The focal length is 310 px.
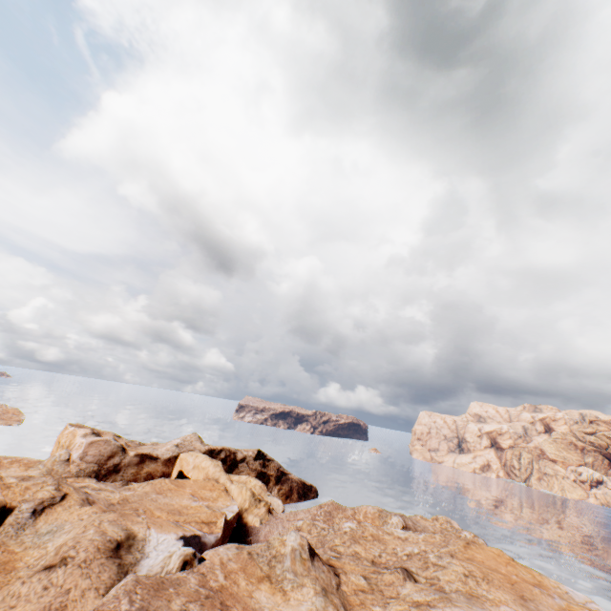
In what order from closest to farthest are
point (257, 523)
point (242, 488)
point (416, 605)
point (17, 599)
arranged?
point (17, 599) < point (416, 605) < point (257, 523) < point (242, 488)

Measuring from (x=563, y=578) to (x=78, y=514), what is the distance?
7659cm

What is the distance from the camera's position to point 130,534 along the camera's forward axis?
20.8m

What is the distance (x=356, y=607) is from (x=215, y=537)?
12653 millimetres

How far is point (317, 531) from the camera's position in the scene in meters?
32.8

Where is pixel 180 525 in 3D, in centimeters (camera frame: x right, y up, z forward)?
(-1026, -1812, 2516)

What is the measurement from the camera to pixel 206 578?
59.0 ft

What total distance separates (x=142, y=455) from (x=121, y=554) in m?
34.8

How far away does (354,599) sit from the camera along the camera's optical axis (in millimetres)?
20359

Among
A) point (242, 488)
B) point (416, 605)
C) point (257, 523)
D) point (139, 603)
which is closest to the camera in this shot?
point (139, 603)

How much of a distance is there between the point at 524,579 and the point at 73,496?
1515 inches

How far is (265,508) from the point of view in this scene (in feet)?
141

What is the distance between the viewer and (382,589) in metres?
21.9

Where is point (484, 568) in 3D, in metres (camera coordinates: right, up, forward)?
(14.09, -20.70, 24.05)

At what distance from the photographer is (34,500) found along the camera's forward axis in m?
25.1

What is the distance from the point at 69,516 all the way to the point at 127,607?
15.2m

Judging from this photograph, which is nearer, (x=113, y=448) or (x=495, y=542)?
(x=113, y=448)

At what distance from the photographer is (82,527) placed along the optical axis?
21.8 metres

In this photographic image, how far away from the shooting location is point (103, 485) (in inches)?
1447

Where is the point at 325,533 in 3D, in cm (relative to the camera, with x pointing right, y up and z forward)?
(208, -2422, 3250)

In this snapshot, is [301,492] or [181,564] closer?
[181,564]

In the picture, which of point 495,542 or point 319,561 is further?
point 495,542

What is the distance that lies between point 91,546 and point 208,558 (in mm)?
7021
